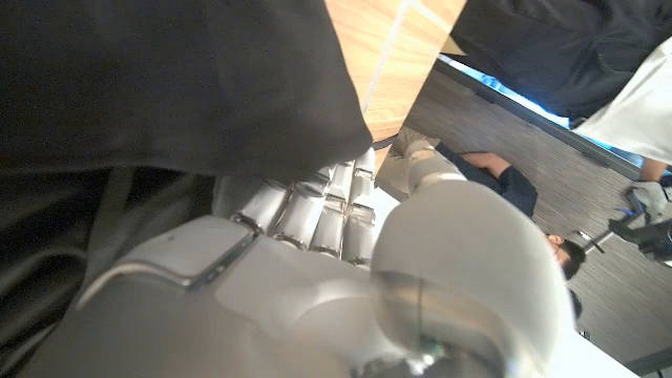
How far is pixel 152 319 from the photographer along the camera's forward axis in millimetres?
48

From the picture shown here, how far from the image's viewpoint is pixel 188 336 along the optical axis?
4.7cm

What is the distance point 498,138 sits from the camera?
1.38 meters

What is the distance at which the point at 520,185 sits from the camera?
121.5 centimetres

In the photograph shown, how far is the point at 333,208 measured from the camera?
11.3 cm

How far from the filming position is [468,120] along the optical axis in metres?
1.45
